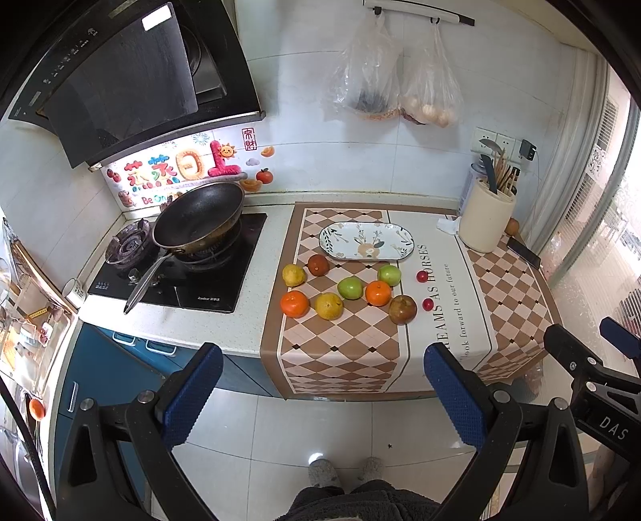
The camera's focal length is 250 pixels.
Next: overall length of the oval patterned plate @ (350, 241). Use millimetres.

282 mm

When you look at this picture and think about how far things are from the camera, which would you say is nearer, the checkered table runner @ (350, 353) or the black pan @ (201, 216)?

the checkered table runner

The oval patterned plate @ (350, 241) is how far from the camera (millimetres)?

727 mm

